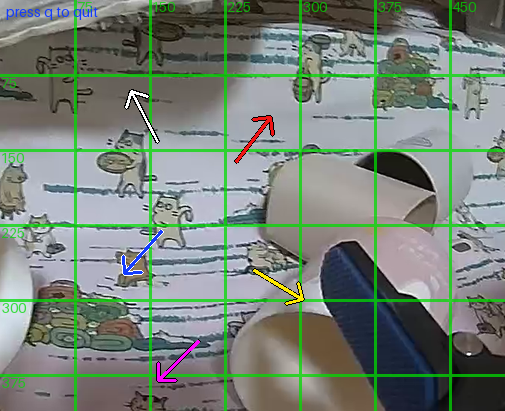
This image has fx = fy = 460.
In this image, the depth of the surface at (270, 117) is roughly 37.1 cm.
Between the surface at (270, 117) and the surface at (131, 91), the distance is 11.6 cm.
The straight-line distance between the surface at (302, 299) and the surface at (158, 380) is 9.5 cm.
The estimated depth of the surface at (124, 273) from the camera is 29.8 cm.
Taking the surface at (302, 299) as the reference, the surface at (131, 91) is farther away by 15.4 cm.
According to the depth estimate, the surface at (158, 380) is 22.1 cm from the camera.
